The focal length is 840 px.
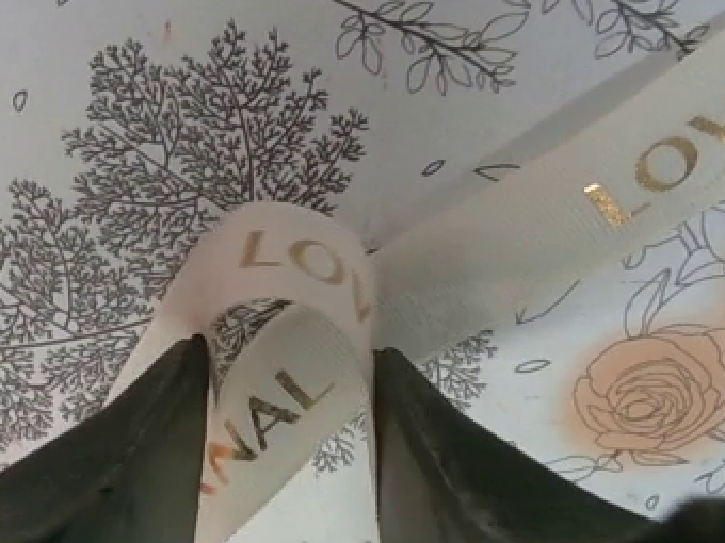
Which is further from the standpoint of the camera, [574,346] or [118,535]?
[574,346]

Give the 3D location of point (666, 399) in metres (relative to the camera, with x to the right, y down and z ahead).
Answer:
(0.054, 0.023, 0.154)

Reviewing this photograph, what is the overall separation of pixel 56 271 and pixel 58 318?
1.1cm

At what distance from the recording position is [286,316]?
14.8cm

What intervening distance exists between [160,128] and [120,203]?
0.02m

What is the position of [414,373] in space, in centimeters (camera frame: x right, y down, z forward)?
(0.8, 1.6, 12.9)

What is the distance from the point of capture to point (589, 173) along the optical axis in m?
0.14

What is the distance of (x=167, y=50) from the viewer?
131 mm

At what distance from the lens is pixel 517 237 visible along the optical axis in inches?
5.56

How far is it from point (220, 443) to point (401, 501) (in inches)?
2.49

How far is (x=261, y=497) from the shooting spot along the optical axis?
0.17 m

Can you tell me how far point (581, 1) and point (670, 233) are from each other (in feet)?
0.13

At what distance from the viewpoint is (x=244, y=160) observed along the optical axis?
0.456 feet

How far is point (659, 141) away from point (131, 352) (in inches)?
3.99

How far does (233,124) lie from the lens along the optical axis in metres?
0.14

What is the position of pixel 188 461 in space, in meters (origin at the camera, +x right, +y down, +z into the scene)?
(-0.026, 0.028, 0.124)

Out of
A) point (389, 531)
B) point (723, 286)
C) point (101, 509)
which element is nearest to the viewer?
point (101, 509)

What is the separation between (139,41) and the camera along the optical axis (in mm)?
131

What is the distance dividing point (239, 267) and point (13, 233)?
44 millimetres

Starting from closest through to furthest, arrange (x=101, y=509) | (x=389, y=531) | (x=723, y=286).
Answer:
(x=101, y=509), (x=389, y=531), (x=723, y=286)

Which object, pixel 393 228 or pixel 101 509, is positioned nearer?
pixel 101 509

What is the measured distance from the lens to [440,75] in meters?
0.13

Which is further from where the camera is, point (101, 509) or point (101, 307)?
point (101, 307)
